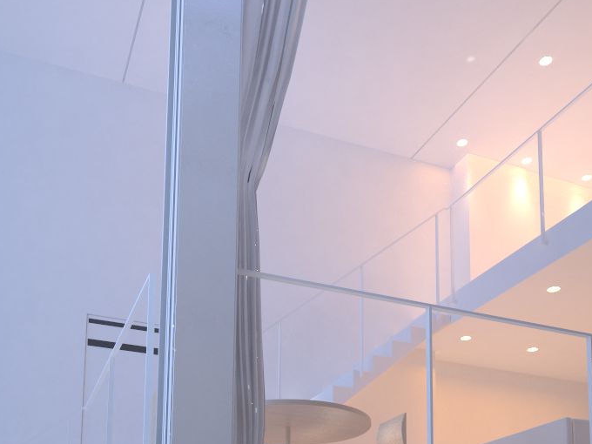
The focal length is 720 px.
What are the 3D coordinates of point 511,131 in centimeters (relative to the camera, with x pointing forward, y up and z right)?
(464, 45, 121)

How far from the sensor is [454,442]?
4.24m

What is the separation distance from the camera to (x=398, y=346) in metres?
3.77

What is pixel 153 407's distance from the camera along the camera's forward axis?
8.20 ft

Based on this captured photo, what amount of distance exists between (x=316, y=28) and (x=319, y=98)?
47 cm

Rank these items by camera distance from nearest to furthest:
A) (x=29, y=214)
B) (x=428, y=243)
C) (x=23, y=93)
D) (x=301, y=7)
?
(x=301, y=7) → (x=29, y=214) → (x=23, y=93) → (x=428, y=243)

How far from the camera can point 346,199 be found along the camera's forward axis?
4.52m

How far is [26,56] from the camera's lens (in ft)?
13.4

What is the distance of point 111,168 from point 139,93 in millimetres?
466

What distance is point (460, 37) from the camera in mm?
4042

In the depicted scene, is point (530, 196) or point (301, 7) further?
point (530, 196)

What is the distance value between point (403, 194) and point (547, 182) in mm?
960

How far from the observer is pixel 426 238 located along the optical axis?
464 centimetres

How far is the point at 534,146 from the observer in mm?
4762

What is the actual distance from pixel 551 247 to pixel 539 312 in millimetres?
540

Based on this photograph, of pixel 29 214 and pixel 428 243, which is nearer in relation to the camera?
pixel 29 214

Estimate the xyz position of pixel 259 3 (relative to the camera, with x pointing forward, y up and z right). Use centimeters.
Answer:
(236, 55, -11)

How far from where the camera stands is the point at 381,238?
4.50 meters

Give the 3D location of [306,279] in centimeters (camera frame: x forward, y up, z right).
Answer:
(418, -30, 6)

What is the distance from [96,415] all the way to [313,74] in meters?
2.06

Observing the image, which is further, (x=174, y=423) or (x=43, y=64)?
(x=43, y=64)

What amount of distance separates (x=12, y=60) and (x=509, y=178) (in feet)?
9.35

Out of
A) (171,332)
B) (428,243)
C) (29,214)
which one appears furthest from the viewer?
(428,243)
